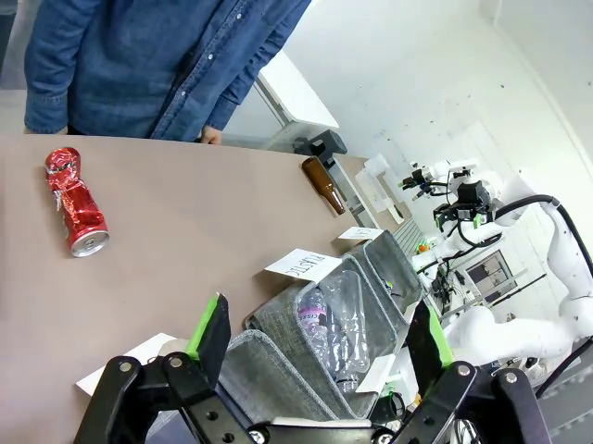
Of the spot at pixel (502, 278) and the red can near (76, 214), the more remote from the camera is the spot at pixel (502, 278).
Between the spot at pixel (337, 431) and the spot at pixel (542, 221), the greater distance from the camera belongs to the spot at pixel (542, 221).
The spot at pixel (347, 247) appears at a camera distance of ninety-three centimetres.
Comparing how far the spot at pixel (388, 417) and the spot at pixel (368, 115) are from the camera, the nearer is the spot at pixel (388, 417).
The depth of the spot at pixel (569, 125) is two hundred thirty-six centimetres.
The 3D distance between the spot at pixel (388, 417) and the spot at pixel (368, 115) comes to three hundred twenty-eight centimetres.
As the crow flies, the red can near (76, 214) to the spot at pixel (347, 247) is seventy-three centimetres.
